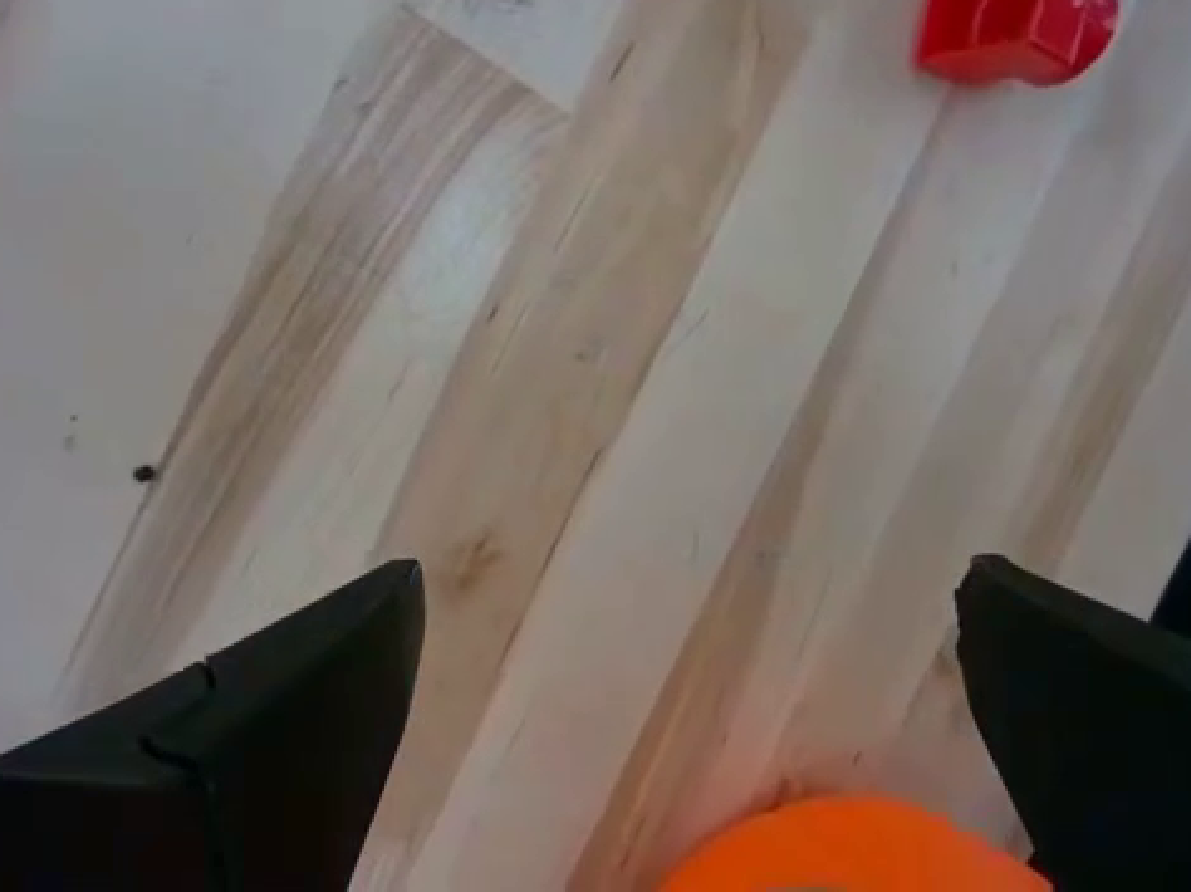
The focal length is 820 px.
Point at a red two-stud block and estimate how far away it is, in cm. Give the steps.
Location: (1003, 33)
Endpoints: (920, 36), (1111, 36)
Size in the image = 1111 - 920 = 191 px
Physical size ≈ 4.3 cm
Distance from the camera = focal length · physical size / size in the image = 820 · 4.3 / 191 = 18.5 cm
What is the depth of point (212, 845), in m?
0.06
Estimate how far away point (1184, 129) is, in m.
0.25
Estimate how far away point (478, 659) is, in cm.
19.2
